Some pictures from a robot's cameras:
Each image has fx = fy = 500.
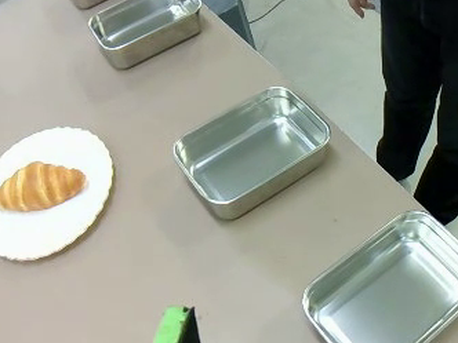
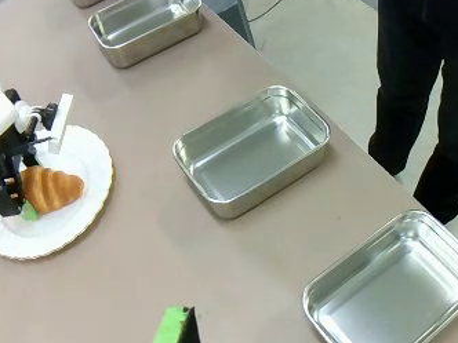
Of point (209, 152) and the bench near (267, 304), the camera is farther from point (209, 152).
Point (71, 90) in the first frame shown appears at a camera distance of 3 feet.
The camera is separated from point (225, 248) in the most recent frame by 2 feet.
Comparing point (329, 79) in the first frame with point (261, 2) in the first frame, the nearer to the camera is point (329, 79) in the first frame.
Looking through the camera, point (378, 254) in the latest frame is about 2 feet away.
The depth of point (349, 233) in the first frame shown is 2 feet.
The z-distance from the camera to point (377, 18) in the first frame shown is 7 feet.
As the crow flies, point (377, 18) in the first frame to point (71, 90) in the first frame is 6 feet.
